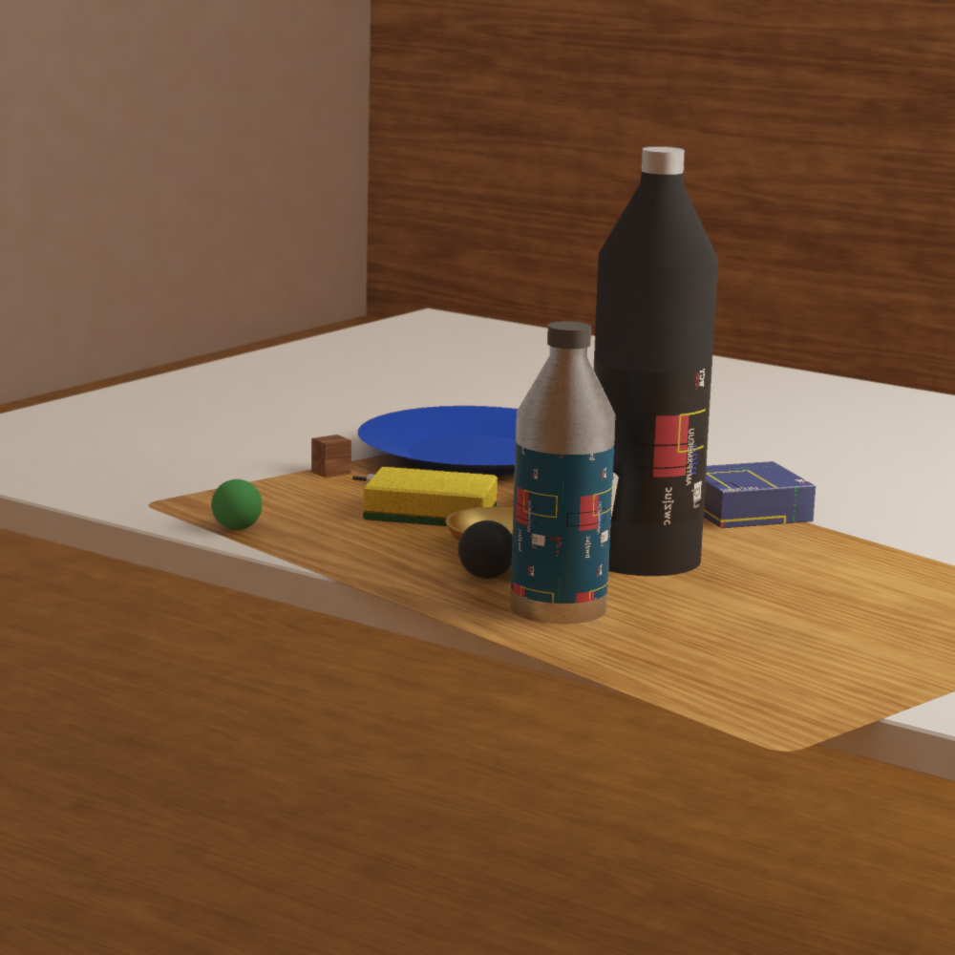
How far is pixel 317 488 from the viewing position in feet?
6.145

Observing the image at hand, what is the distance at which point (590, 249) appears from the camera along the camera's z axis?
17.661 ft

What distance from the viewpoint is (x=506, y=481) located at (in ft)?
6.264

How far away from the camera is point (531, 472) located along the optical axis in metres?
1.540

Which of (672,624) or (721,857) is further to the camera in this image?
(721,857)

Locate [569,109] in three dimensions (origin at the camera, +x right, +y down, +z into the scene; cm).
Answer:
(21.9, -87.5, 533.5)

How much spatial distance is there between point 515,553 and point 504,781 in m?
1.387

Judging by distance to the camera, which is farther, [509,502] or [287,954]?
[287,954]

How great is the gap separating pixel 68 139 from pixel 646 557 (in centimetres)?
339.6

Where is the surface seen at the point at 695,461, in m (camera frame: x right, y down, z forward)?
(0.161, -0.012, 1.660)

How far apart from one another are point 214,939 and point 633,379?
1.097 meters

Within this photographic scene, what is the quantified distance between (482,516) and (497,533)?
119 mm

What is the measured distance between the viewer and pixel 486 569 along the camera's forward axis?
163.5cm

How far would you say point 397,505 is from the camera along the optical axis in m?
1.780

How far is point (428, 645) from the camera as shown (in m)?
3.406

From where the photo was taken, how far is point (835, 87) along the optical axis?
194.40 inches

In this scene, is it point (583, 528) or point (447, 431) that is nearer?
point (583, 528)

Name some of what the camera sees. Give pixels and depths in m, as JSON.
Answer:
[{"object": "block", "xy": [330, 456], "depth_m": 1.903}]
